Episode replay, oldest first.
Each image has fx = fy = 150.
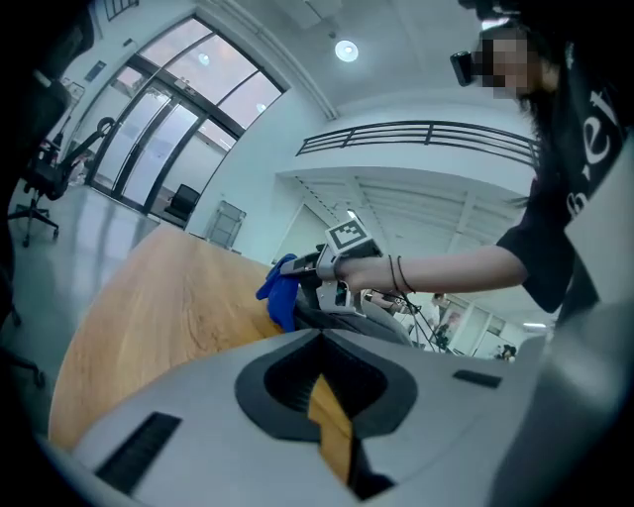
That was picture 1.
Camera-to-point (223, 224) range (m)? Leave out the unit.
3.02

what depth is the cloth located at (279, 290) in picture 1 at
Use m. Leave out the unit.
0.32

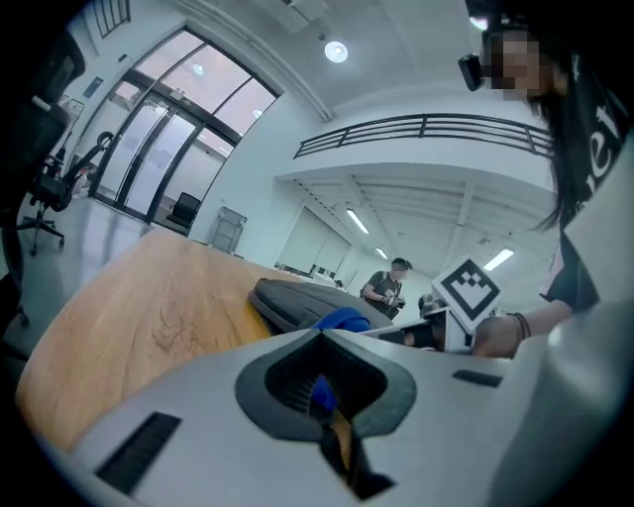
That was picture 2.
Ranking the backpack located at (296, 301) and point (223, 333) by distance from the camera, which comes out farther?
backpack located at (296, 301)

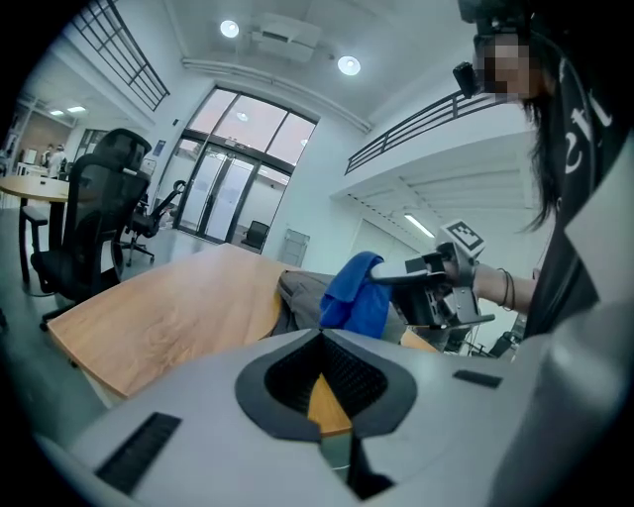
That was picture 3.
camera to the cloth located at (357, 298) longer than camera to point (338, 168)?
Nope

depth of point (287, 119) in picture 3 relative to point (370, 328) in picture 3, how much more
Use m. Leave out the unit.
3.38

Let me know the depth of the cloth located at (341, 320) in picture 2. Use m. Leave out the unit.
0.20

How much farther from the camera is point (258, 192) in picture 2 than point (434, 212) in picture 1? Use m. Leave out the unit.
1.24

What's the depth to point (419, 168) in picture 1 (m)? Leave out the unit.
1.40

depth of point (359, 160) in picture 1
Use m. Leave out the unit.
1.99

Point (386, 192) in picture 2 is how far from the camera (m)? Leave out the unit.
2.57

